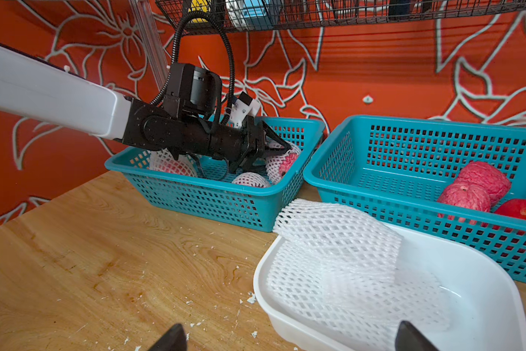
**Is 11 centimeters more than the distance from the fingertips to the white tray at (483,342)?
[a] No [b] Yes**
[a]

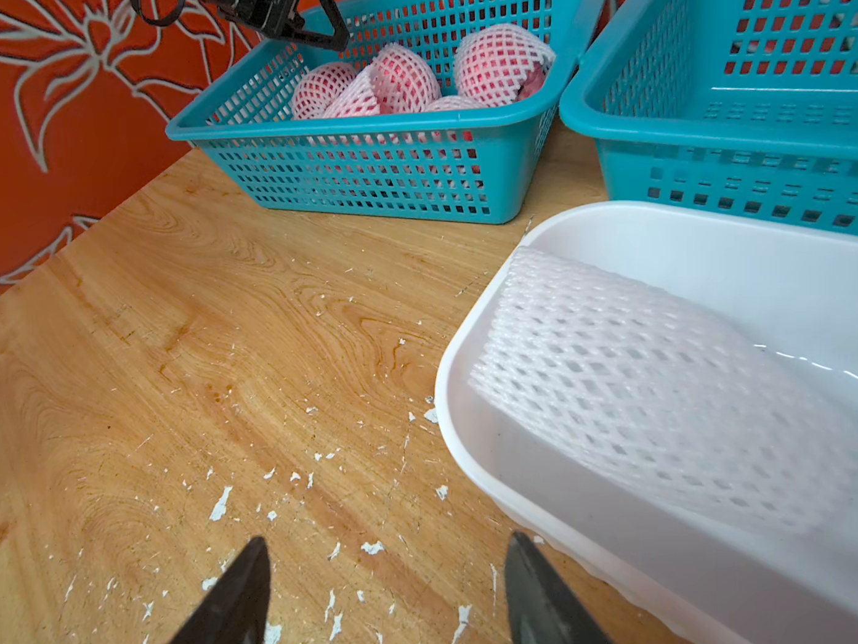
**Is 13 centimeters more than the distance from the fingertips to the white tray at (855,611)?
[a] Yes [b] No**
[b]

